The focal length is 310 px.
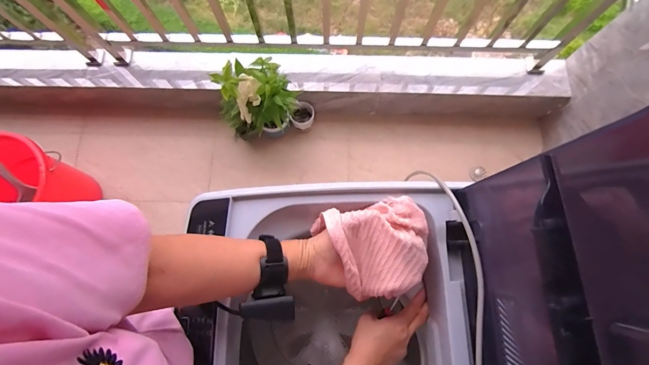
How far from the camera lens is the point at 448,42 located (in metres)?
1.223

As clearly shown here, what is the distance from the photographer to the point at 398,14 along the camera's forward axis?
1112 mm

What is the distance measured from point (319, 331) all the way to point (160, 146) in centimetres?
119.3

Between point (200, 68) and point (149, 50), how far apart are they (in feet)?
0.718

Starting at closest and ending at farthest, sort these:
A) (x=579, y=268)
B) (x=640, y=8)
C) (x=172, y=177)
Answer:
(x=579, y=268) → (x=640, y=8) → (x=172, y=177)

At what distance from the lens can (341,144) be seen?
4.836 ft

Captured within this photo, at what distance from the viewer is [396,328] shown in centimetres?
47.4

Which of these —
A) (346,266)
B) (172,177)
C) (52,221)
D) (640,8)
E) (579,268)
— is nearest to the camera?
(52,221)

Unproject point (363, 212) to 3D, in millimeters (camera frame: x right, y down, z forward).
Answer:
(53, 42, 431)

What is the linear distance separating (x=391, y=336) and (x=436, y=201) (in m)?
0.210

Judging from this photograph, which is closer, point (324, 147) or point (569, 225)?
point (569, 225)

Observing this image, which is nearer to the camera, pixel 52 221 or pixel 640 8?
pixel 52 221

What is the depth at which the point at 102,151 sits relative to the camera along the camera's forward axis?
1.635m

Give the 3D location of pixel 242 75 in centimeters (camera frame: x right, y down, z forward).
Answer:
(-26.9, -34.8, 102.7)

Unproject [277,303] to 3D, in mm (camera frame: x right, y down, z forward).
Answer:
(-62, 159, 414)

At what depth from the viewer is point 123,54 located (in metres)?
1.427

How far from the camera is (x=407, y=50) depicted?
1267mm

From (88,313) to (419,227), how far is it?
0.364m

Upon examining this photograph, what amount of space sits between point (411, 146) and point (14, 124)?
220.7 cm

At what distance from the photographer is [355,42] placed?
1200 mm

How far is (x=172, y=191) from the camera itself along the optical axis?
1490mm

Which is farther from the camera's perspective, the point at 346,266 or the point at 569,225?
the point at 346,266

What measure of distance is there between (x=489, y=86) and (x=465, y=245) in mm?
1309
